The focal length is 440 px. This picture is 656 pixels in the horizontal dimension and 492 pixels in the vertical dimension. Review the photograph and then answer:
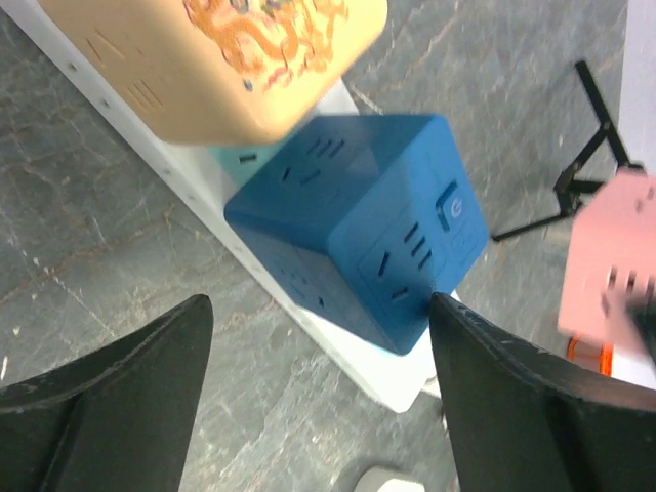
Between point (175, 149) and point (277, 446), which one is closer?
point (175, 149)

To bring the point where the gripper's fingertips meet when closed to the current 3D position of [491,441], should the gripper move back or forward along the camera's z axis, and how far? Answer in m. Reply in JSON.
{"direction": "back", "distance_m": 0.056}

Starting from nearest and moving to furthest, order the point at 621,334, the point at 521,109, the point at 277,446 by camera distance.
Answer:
the point at 621,334
the point at 277,446
the point at 521,109

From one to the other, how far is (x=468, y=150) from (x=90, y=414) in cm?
28.6

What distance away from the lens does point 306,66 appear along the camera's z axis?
10.0cm

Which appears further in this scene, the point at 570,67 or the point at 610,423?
the point at 570,67

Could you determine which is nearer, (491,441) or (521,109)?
(491,441)

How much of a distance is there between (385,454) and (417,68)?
0.254 m

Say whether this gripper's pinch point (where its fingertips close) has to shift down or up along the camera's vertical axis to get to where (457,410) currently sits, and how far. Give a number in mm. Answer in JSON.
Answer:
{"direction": "down", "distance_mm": 24}

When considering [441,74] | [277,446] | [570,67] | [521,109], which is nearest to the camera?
[277,446]

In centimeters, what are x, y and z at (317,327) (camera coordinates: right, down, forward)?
(-0.5, 3.7, 20.4)

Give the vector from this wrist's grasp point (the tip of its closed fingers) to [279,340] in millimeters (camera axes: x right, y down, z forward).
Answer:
(-21, 29, 77)

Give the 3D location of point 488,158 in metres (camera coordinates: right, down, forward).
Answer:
(0.117, -0.064, 0.323)

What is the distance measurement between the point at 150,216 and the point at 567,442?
6.07 inches

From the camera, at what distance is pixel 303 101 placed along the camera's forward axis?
0.331 ft

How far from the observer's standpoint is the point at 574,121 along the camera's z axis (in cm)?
41.0

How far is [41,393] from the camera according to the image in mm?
71

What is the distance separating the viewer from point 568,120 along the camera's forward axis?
403mm

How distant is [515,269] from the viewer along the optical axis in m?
0.386

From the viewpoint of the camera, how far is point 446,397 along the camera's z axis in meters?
0.127

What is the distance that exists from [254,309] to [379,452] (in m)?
0.160

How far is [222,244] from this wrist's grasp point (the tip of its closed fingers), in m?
0.065

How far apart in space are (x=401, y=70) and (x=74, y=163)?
17.5 cm

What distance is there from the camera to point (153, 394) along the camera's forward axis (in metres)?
0.097

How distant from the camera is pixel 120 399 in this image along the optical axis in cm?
8.2

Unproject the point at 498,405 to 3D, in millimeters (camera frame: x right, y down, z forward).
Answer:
(34, 32, 89)
